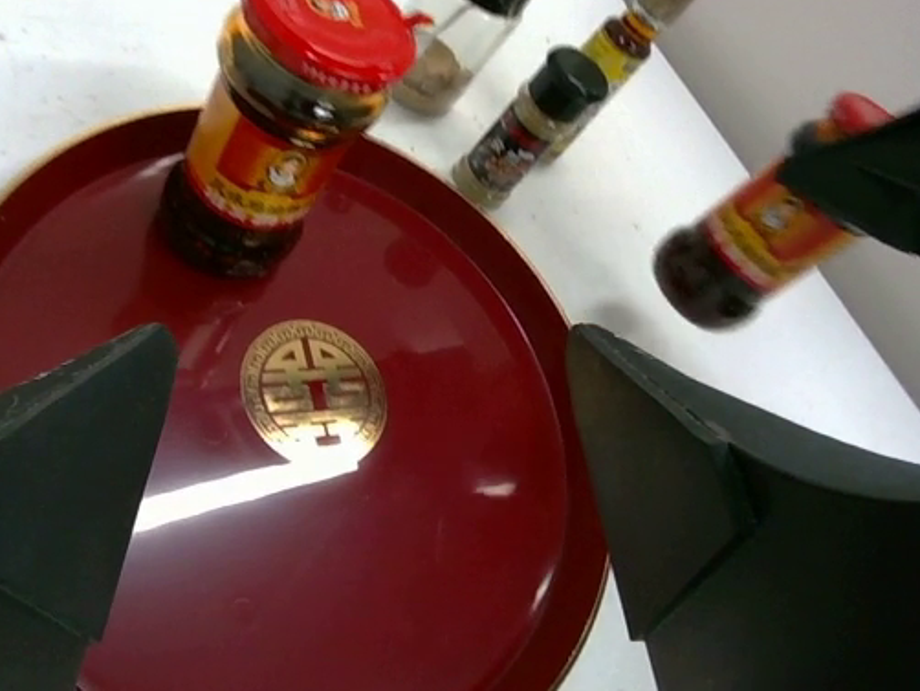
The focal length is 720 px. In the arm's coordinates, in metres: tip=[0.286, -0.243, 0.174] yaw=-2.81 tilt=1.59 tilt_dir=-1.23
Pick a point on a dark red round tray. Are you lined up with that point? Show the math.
Dark red round tray: pixel (369, 517)
Spot straight below the gripper: (169, 559)
Error right in the picture ≈ 0.079 m
Error up in the picture ≈ 0.029 m
Picture right, in the arm's axes = (cos(yaw), sin(yaw)) = (cos(-2.81), sin(-2.81)) = (-0.946, -0.326)
Picture up, in the arm's axes = (-sin(yaw), cos(yaw)) = (0.326, -0.946)
Move = error right × picture right + error up × picture up = 0.079 × (-0.946, -0.326) + 0.029 × (0.326, -0.946) = (-0.065, -0.053) m
Goal = tip + move = (0.286, -0.243) + (-0.065, -0.053) = (0.221, -0.296) m
Length of the move = √((-0.065)² + (-0.053)²) = 0.084 m
Lined up (within 0.02 m)? 0.084 ≥ 0.02, so no
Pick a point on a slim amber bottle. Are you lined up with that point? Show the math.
Slim amber bottle: pixel (620, 44)
Spot straight below the gripper: (169, 559)
Error right in the picture ≈ 0.191 m
Error up in the picture ≈ 0.308 m
Picture right, in the arm's axes = (cos(yaw), sin(yaw)) = (cos(-2.81), sin(-2.81)) = (-0.946, -0.326)
Picture up, in the arm's axes = (-sin(yaw), cos(yaw)) = (0.326, -0.946)
Move = error right × picture right + error up × picture up = 0.191 × (-0.946, -0.326) + 0.308 × (0.326, -0.946) = (-0.080, -0.354) m
Goal = tip + move = (0.286, -0.243) + (-0.080, -0.354) = (0.206, -0.597) m
Length of the move = √((-0.080)² + (-0.354)²) = 0.363 m
Lined up (within 0.02 m)? 0.363 ≥ 0.02, so no
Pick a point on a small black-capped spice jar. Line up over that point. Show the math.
Small black-capped spice jar: pixel (569, 85)
Spot straight below the gripper: (169, 559)
Error right in the picture ≈ 0.140 m
Error up in the picture ≈ 0.237 m
Picture right, in the arm's axes = (cos(yaw), sin(yaw)) = (cos(-2.81), sin(-2.81)) = (-0.946, -0.326)
Picture up, in the arm's axes = (-sin(yaw), cos(yaw)) = (0.326, -0.946)
Move = error right × picture right + error up × picture up = 0.140 × (-0.946, -0.326) + 0.237 × (0.326, -0.946) = (-0.055, -0.270) m
Goal = tip + move = (0.286, -0.243) + (-0.055, -0.270) = (0.231, -0.513) m
Length of the move = √((-0.055)² + (-0.270)²) = 0.276 m
Lined up before the move (within 0.02 m)? 0.276 ≥ 0.02, so no
